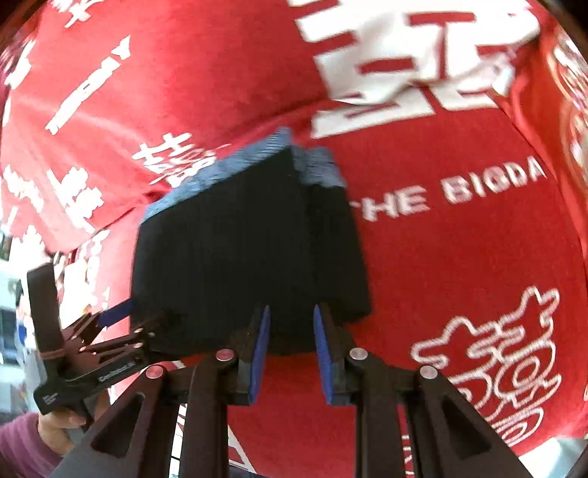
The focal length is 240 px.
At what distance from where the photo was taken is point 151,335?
172mm

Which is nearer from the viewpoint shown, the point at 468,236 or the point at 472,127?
the point at 468,236

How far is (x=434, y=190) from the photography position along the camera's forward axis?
200mm

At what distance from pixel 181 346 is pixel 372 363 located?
0.602 ft

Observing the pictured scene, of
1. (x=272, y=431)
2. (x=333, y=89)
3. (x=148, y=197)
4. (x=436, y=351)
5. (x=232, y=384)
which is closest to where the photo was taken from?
(x=232, y=384)

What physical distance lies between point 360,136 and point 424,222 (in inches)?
5.24

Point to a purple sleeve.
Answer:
(22, 450)

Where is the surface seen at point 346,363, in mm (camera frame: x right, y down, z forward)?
(19, 44, 74)

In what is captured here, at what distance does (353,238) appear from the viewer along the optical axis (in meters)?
0.192

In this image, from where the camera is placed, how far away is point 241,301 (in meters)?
0.176

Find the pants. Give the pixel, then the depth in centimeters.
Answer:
(251, 250), 18.4 centimeters

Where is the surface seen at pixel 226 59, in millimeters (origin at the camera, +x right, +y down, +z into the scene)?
(-80, -217, 214)

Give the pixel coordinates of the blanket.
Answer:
(450, 277)

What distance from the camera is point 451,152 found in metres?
0.204

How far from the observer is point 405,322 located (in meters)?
0.173

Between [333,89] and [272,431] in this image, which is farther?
[333,89]

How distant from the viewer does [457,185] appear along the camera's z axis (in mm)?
190

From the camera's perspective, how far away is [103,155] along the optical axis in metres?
0.341

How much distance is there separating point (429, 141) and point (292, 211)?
0.185m

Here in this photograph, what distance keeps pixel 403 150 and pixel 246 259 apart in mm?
202
